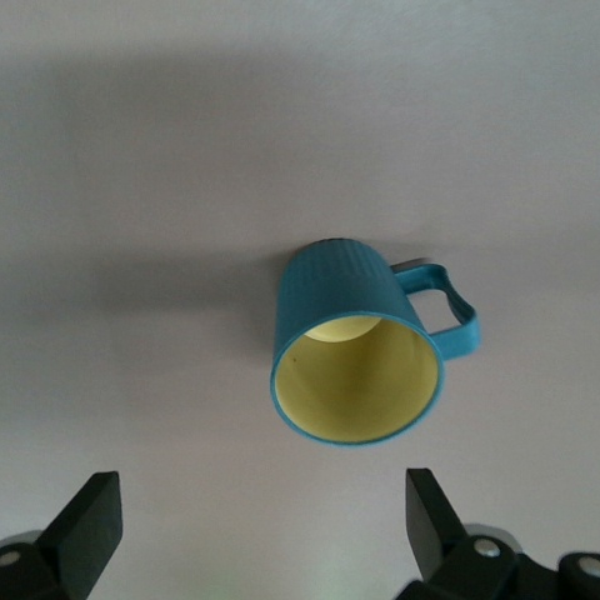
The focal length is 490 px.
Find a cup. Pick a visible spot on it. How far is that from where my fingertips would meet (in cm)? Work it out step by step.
Where the fingertips would meet: pixel (263, 478), depth ≈ 16.4 cm
Cup: pixel (358, 374), depth ≈ 29.0 cm
Forward = object depth - fingertip depth = 29.0 - 16.4 = 12.6 cm
Right of the fingertips ≈ 4.8 cm
Down from the fingertips ≈ -1.6 cm
Distance = sqrt(forward^2 + right^2 + down^2) = sqrt(12.6^2 + 4.8^2 + (-1.6)^2) = 13.6 cm
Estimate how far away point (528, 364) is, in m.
0.34
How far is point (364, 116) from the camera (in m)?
0.26
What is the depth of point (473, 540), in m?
0.11
